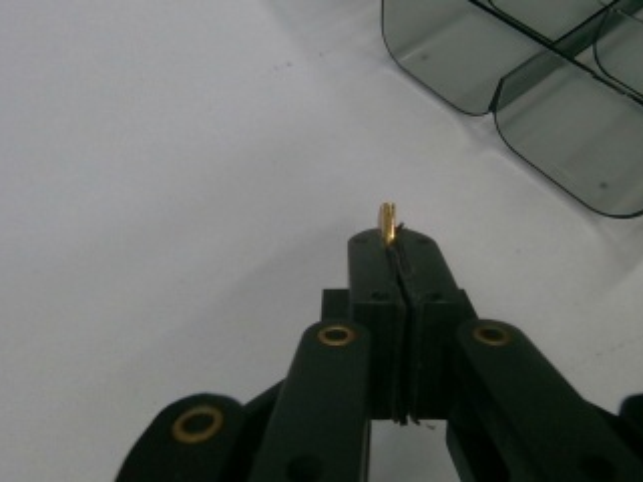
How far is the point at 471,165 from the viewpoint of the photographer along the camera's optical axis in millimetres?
157

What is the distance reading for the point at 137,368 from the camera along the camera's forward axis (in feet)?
0.432

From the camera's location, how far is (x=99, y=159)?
17.2 cm

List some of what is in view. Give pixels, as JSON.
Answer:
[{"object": "small brass pin", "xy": [384, 223]}]

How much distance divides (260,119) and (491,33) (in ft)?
0.363

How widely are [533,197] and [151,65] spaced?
0.169 meters

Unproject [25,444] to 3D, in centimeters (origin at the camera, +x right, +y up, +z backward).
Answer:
(-8.2, -5.6, -12.4)

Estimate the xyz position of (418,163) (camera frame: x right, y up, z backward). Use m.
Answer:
(0.036, 0.029, -0.159)

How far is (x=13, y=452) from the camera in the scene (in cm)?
12.3

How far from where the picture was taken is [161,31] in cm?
20.7

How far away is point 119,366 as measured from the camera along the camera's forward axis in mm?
132

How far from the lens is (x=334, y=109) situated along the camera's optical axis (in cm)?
17.5

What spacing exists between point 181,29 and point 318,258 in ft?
0.453

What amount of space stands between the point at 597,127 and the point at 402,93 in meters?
0.076

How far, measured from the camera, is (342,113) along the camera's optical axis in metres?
0.174

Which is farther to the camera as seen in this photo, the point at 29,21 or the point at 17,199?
the point at 29,21

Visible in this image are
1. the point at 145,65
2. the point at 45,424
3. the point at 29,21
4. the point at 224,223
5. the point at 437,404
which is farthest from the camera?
the point at 29,21

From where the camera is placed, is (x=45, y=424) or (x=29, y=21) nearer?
(x=45, y=424)
